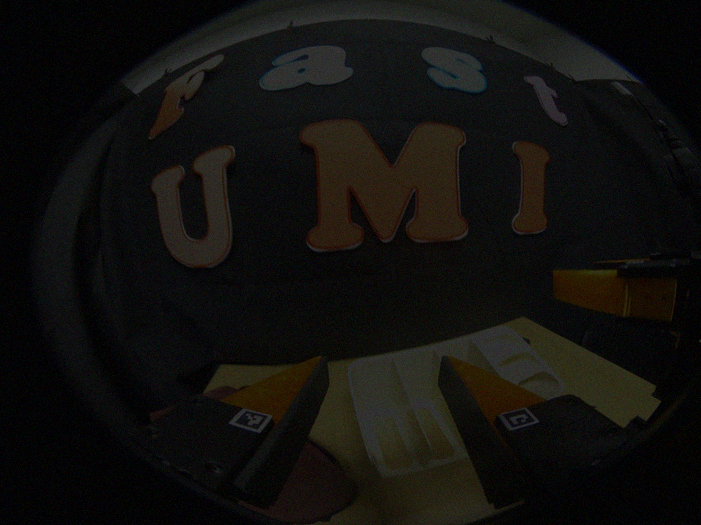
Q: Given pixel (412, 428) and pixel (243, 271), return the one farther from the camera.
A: Pixel (243, 271).
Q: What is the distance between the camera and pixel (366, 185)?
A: 43.8 cm.
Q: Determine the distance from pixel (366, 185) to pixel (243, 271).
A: 34.4 cm.
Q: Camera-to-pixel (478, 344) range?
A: 37.5 cm.
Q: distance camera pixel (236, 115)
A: 38.6 cm.
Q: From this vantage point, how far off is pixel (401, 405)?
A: 41.9 cm.
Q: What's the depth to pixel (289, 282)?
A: 51.4 cm.
